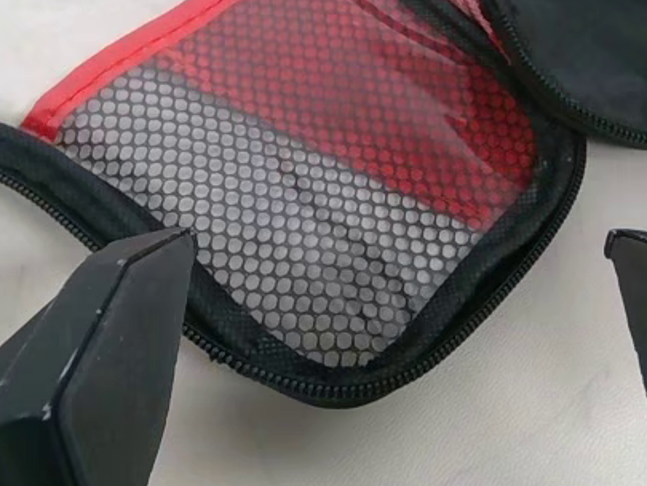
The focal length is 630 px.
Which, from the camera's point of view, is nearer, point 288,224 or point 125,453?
point 125,453

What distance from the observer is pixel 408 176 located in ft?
0.564

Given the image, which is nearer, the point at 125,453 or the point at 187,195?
the point at 125,453

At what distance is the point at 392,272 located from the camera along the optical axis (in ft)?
0.519

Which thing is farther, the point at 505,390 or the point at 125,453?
the point at 505,390

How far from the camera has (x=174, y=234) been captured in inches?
3.87

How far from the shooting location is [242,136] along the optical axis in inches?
6.73

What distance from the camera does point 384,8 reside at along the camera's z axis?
0.197m

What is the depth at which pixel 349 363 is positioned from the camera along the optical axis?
0.147m

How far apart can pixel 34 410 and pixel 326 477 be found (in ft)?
0.318

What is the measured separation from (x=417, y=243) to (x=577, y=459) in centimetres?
6.3

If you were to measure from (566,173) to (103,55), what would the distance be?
0.136m

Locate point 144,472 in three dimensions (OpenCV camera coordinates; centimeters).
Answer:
(-2.2, 2.8, 8.2)

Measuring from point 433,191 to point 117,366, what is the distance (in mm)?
115

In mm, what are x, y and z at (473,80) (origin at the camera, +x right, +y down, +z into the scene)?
(45, -49, 187)

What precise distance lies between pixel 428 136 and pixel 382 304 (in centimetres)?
5.4

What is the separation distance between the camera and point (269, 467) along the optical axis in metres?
0.145

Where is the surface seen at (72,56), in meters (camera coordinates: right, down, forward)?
(-0.071, -0.053, 0.181)

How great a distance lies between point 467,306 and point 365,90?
0.070 metres

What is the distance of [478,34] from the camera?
0.188 metres

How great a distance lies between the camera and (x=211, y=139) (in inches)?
6.65
